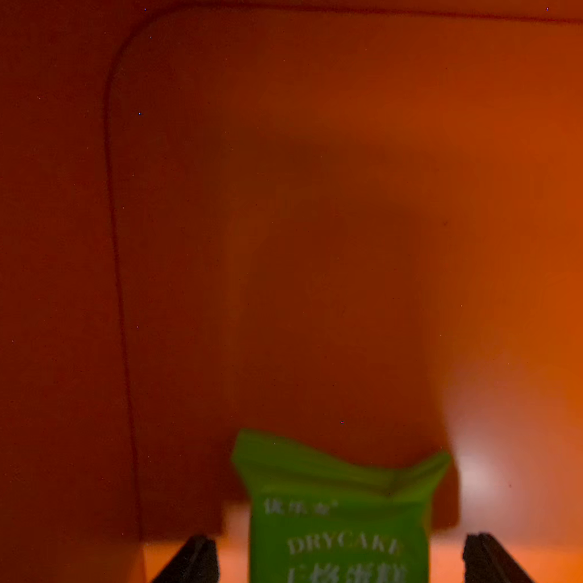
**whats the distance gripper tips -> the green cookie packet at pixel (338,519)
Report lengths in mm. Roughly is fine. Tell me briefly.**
The green cookie packet at pixel (338,519) sits 16 millimetres from the gripper's fingertips.

